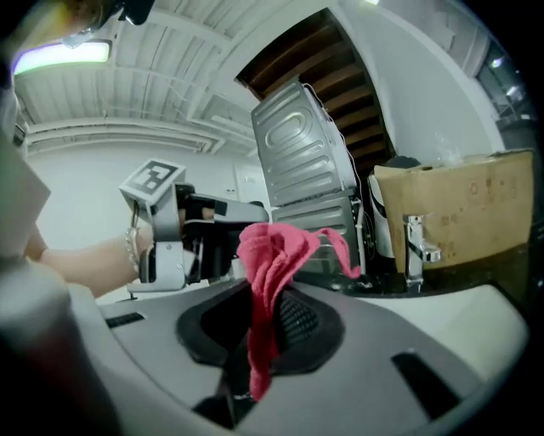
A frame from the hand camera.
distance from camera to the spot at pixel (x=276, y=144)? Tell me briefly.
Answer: About 77.8cm.
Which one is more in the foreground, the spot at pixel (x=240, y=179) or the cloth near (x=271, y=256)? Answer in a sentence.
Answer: It looks like the cloth near (x=271, y=256) is nearer.
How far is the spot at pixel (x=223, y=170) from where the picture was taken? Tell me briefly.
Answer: About 230.7cm.
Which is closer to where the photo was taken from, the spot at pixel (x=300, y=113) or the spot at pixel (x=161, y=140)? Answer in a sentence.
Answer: I'd say the spot at pixel (x=300, y=113).
